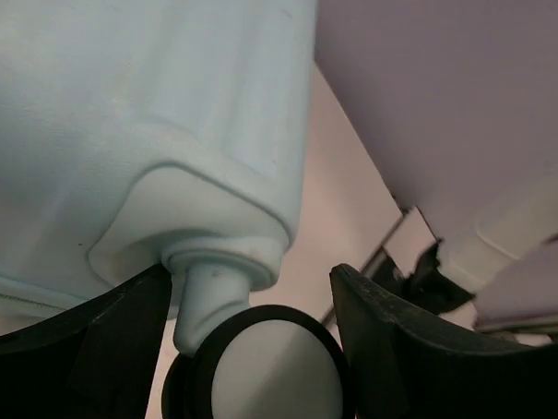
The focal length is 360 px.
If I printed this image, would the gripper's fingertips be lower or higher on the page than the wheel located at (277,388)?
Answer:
higher
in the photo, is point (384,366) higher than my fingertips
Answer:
no
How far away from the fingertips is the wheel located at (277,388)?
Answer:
2.2 in
